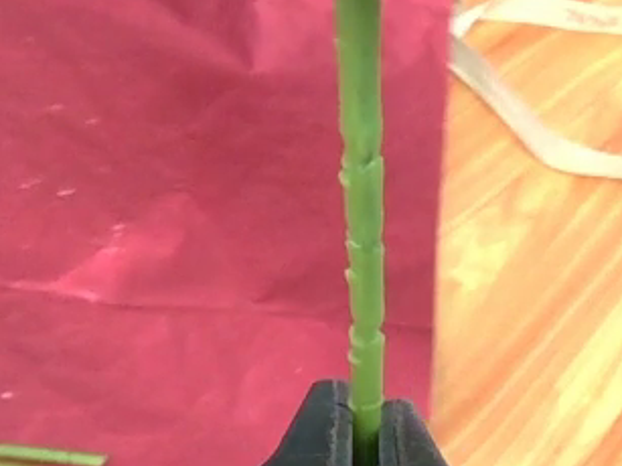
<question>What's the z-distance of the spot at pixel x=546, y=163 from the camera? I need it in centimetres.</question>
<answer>48.0 cm</answer>
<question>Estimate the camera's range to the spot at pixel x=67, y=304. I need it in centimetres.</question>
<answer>41.1 cm</answer>
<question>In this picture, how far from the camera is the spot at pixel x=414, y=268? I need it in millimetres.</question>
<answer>423 mm</answer>
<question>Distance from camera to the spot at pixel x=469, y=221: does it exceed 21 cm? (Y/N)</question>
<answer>Y</answer>
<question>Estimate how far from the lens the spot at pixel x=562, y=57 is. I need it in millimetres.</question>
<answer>530 mm</answer>
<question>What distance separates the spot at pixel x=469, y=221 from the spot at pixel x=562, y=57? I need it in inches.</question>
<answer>5.7 in</answer>
